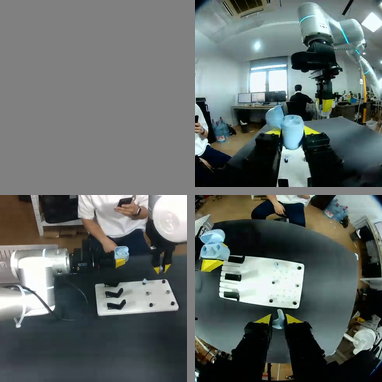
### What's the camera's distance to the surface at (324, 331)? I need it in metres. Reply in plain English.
That's 0.335 m.

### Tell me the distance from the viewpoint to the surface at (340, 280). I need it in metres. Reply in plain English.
It's about 0.336 m away.

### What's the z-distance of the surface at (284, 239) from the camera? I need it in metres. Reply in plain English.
The camera is 0.271 m from the surface at (284, 239).

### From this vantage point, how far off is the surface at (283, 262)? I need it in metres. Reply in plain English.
Somewhere near 0.268 m.

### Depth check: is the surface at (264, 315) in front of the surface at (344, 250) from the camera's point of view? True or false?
true

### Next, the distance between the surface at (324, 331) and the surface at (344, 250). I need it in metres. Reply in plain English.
Roughly 0.427 m.

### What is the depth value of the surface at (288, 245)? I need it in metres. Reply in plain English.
Roughly 0.275 m.

